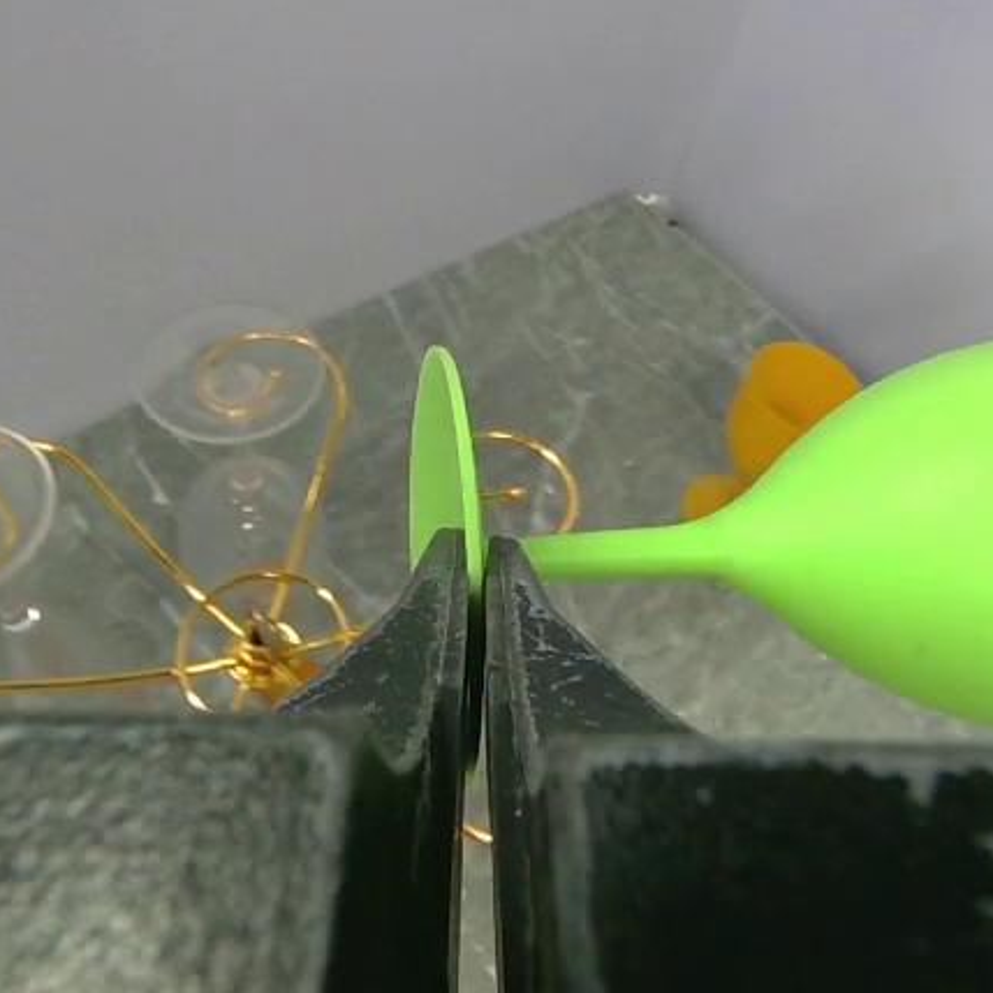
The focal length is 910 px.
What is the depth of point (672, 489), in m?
0.77
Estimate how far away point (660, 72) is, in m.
0.86
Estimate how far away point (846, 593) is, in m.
0.16
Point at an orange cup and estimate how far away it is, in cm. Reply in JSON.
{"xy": [795, 380], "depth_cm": 67.9}
